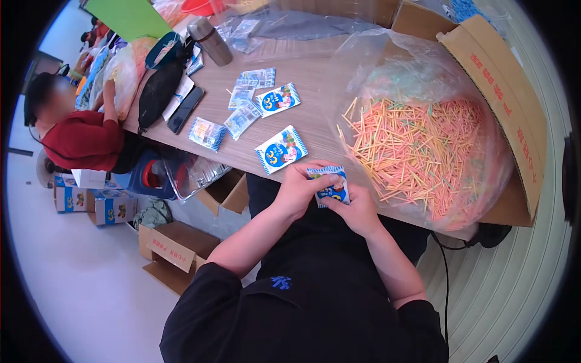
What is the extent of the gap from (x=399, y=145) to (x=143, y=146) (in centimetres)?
98.5

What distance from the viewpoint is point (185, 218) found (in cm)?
116.1

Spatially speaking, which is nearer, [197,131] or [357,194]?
[357,194]

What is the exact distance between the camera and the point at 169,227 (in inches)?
39.53

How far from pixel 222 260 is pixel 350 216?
0.874 ft

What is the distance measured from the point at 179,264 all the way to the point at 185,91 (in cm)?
83.4

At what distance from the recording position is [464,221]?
33.7 centimetres

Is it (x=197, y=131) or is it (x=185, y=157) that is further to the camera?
(x=185, y=157)

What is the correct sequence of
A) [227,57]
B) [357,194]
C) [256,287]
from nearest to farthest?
[256,287]
[357,194]
[227,57]

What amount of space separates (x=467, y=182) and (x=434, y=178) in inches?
4.29

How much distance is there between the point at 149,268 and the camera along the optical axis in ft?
2.672

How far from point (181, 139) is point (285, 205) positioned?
16.14 inches

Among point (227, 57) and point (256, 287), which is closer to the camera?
point (256, 287)

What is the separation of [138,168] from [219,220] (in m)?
0.606

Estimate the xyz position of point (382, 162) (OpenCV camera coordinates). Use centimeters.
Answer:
(20.4, -3.8, 38.9)

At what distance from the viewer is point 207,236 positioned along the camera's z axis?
1.008 metres

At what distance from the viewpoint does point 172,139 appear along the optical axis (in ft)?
1.630

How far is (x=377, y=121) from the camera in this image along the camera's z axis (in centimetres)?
38.5

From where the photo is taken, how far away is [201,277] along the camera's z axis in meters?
0.286

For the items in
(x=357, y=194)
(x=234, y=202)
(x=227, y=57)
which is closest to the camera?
(x=357, y=194)

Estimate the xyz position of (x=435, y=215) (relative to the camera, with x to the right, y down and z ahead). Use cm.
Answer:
(35.8, 9.0, 36.2)

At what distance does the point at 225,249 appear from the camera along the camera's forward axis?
34.3cm

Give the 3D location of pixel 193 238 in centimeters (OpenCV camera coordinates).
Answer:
(-58.1, 34.6, 94.4)
